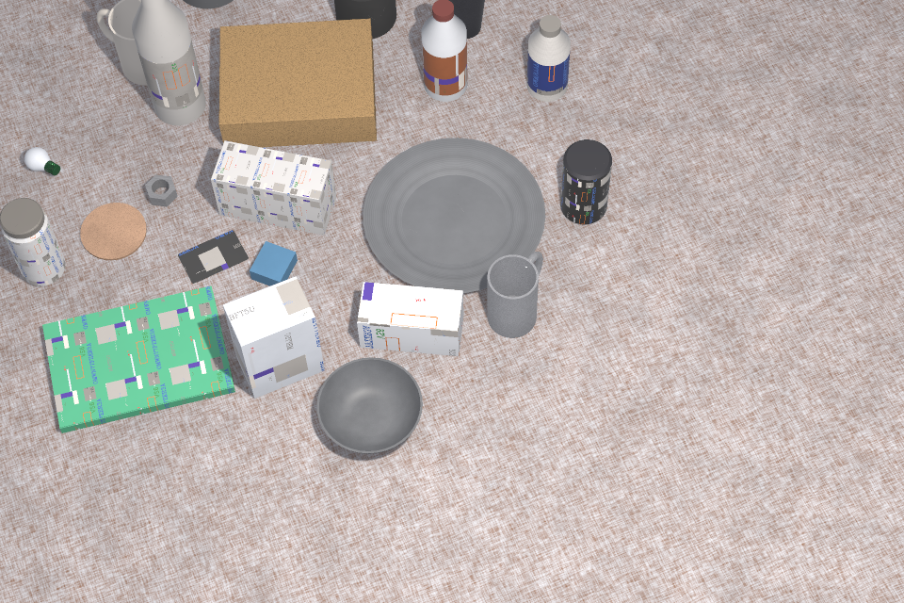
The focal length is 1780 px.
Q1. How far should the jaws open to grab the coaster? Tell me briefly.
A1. The coaster: about 0.09 meters.

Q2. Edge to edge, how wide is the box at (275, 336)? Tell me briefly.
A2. Probably around 0.11 meters.

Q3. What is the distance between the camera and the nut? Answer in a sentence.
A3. Its depth is about 2.52 meters.

